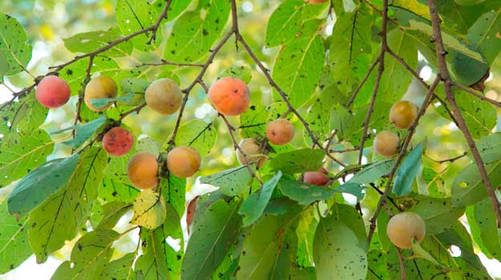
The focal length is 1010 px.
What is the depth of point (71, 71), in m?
0.936
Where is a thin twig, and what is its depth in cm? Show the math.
Pixel: (401, 156)
Edge pixels: (367, 241), (438, 76)
Size in the image = √((438 - 367)² + (241 - 76)²) = 180 px
Actual size ≈ 14.7 cm
Distance = focal length · actual size / size in the image = 1010 · 14.7 / 180 = 82.5 cm
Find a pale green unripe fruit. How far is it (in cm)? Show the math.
Pixel: (406, 229)
Edge pixels: (387, 234), (424, 223)
Size in the image = √((424 - 387)² + (234 - 223)²) = 39 px
Actual size ≈ 2.9 cm
Distance = focal length · actual size / size in the image = 1010 · 2.9 / 39 = 75.1 cm
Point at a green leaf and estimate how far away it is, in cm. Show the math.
Pixel: (66, 206)
Edge pixels: (35, 254), (104, 151)
Size in the image = √((104 - 35)² + (254 - 151)²) = 124 px
Actual size ≈ 10.2 cm
Distance = focal length · actual size / size in the image = 1010 · 10.2 / 124 = 83.1 cm
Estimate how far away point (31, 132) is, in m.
0.890
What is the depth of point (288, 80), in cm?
107.8
